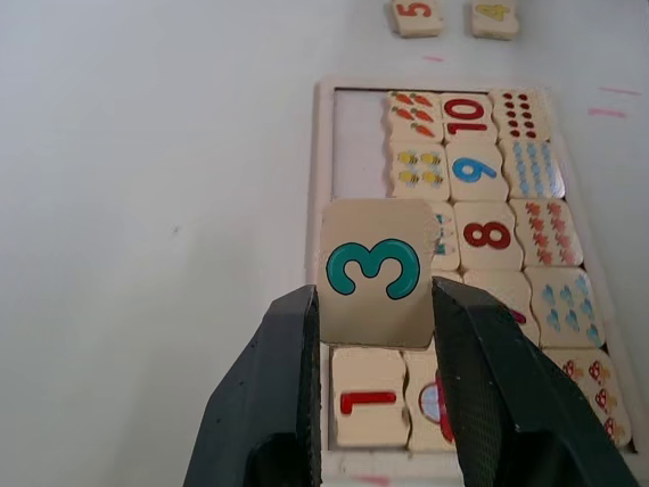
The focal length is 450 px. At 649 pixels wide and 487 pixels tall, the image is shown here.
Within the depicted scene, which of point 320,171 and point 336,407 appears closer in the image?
point 336,407

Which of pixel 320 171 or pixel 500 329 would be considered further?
pixel 320 171

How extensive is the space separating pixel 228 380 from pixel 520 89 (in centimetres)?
24.4

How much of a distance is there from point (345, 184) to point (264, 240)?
48 millimetres

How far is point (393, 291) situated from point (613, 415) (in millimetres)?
130

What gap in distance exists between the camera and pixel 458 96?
0.811ft

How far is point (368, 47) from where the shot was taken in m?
0.269

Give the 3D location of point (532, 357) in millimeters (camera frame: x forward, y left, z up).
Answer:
(68, -32, -18)

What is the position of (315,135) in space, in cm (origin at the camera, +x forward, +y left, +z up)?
(23.3, 0.4, 5.5)

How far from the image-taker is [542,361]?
6.8cm

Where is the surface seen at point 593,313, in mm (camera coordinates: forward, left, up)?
(187, -114, -30)

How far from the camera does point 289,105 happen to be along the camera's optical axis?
0.244m

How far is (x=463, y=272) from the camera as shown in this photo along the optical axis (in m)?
0.194

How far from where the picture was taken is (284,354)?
7.2 cm

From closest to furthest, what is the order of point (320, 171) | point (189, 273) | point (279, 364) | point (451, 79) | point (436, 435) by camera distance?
point (279, 364)
point (436, 435)
point (189, 273)
point (320, 171)
point (451, 79)

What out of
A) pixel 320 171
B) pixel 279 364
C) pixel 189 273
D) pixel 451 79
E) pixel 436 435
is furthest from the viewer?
pixel 451 79

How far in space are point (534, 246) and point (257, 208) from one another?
0.128 meters

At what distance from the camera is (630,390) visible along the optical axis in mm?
173

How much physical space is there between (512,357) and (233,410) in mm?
42

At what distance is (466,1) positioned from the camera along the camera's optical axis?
293 mm

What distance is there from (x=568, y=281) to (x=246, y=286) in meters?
0.140

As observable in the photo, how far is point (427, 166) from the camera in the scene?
22.1 centimetres

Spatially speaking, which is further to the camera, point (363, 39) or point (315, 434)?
point (363, 39)
